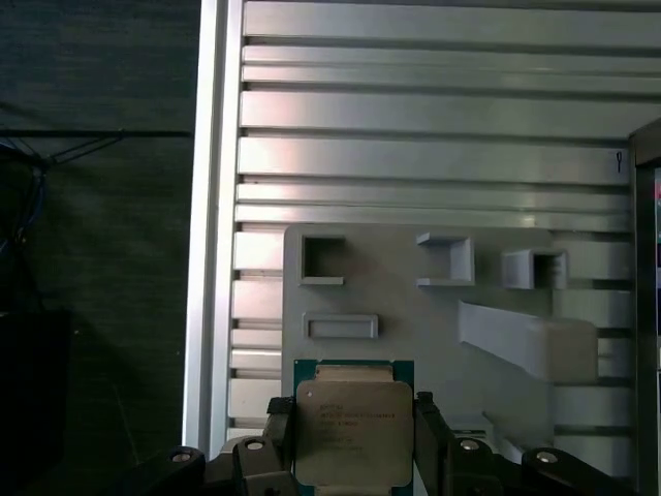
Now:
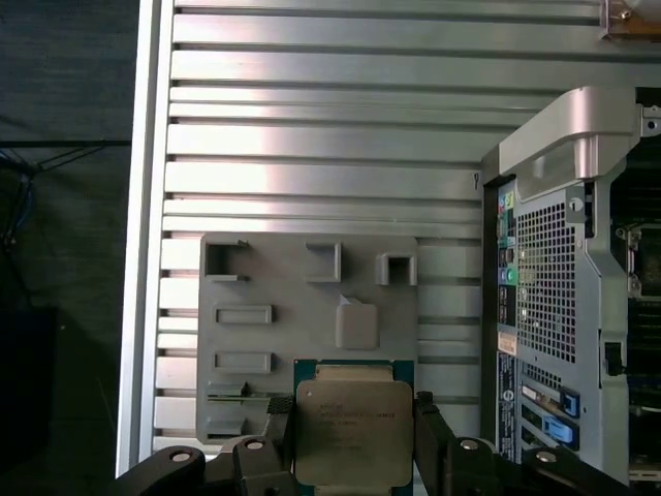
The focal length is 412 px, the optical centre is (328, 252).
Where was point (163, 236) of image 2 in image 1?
[236, 228]
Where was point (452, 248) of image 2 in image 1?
[591, 243]
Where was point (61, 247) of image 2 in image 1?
[75, 246]
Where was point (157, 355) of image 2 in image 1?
[229, 377]
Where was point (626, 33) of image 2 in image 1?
out of view
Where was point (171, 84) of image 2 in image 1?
[244, 42]
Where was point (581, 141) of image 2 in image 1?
out of view
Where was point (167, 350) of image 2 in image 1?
[239, 370]
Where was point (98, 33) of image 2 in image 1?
[114, 18]
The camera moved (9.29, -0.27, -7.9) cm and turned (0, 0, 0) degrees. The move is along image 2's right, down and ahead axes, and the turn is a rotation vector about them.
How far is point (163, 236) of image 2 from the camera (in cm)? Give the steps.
Match in image 1: (236, 228)
Lens distortion: small
Corrected for the turn = (236, 228) rotated by (0, 0, 0) degrees = (236, 228)
Parallax in x = 236 - 163 = 73 px
Pixels from centre = 236 - 328 = -92 px
Depth = (focal length · move right - pixels from centre · move ahead) / parallax = (412 · 9.29 - (-92) · (-7.9)) / 73 = (3827.48 - 726.8) / 73 = 3100.68 / 73 = 42.5 cm
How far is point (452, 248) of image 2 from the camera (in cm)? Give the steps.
Match in image 1: (591, 243)
Lens distortion: small
Corrected for the turn = (591, 243) rotated by (0, 0, 0) degrees = (591, 243)
Parallax in x = 591 - 452 = 139 px
Pixels from centre = 591 - 328 = 263 px
Depth = (focal length · move right - pixels from centre · move ahead) / parallax = (412 · 9.29 - 263 · (-7.9)) / 139 = (3827.48 - (-2077.7)) / 139 = 5905.18 / 139 = 42.5 cm
